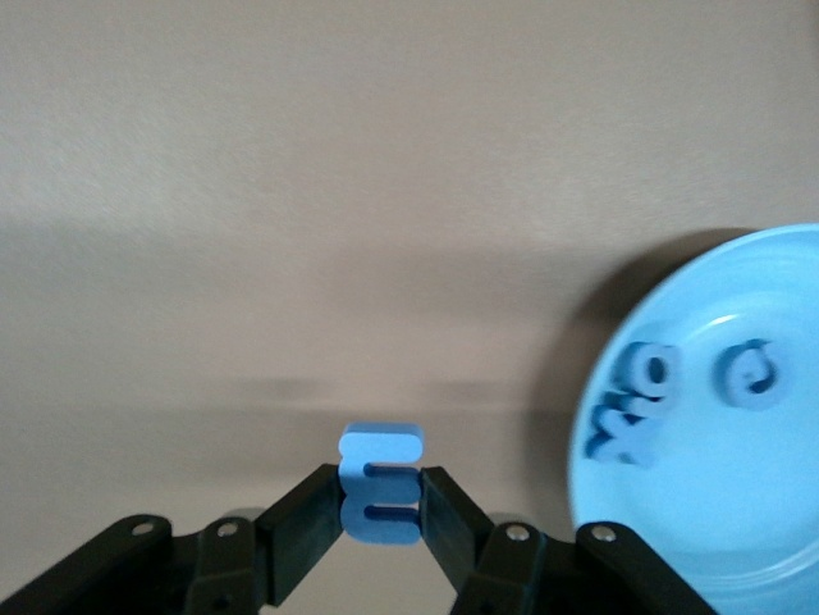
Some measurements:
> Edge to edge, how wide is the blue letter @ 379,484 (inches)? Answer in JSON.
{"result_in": 1}
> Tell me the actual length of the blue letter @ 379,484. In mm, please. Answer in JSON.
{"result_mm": 36}
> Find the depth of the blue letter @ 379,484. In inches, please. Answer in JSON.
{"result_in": 6}
